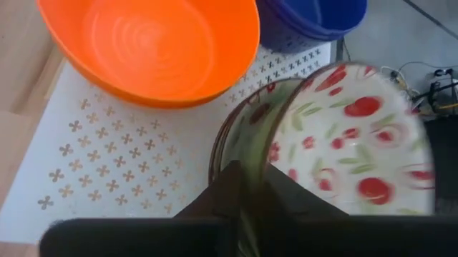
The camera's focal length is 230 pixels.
Determine the vertical component, in the gripper camera image, of the orange bowl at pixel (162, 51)'s offset from the gripper's pointing line. [cm] Round it. Write numbers in words. five centimetres up
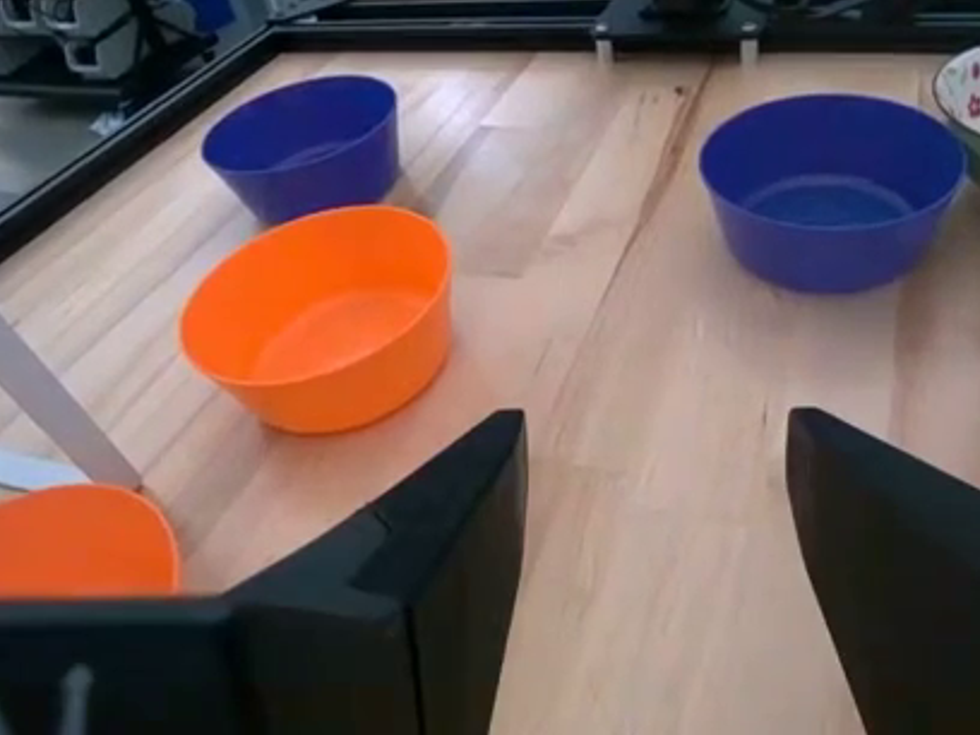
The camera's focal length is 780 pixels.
Determine the vertical component, in the gripper camera image, of the orange bowl at pixel (66, 544)'s offset from the gripper's pointing line. [cm] Round it. Write numbers in words. twelve centimetres down
